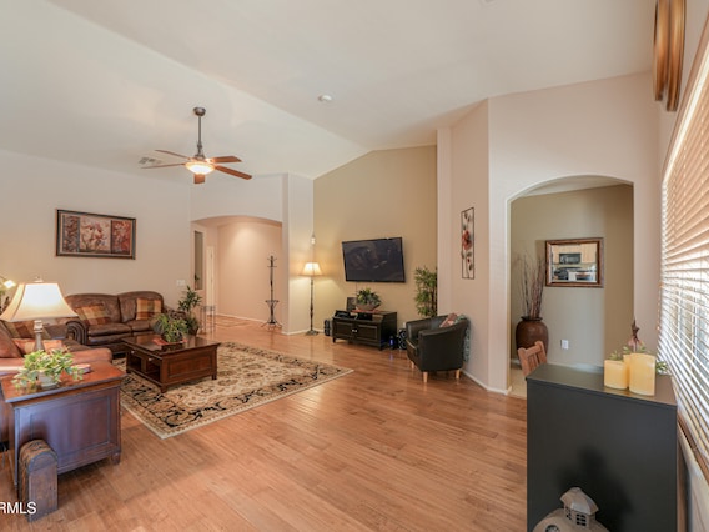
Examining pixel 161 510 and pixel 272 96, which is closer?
pixel 161 510

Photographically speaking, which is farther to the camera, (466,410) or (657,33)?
(466,410)

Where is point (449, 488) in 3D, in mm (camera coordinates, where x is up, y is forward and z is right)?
(-1460, 2420, 622)

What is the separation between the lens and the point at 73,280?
6125mm

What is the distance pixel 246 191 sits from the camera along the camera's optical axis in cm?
767

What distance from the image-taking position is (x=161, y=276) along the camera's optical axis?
737 cm

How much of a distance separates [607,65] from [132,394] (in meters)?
5.86

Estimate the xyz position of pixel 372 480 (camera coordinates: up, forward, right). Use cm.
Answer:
(-146, 251, 12)

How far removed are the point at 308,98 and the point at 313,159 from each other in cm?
244

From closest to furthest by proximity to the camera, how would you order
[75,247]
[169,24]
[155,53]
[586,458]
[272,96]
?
[586,458]
[169,24]
[155,53]
[272,96]
[75,247]

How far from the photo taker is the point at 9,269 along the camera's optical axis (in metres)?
5.42

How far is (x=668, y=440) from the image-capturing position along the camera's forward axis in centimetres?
136

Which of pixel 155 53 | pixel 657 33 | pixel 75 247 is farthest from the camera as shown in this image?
pixel 75 247

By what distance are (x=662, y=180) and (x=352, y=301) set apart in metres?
5.11

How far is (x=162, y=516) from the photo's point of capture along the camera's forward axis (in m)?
2.11

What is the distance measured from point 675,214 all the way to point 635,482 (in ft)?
5.75

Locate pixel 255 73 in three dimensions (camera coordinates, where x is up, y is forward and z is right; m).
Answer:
(2.14, 4.06, -1.11)

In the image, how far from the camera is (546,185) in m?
4.15

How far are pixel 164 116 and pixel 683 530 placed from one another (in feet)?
20.4

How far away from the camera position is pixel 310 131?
19.9 ft

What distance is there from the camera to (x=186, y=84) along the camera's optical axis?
4.41 metres

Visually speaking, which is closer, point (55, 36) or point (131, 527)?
point (131, 527)

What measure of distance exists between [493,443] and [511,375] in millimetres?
2092
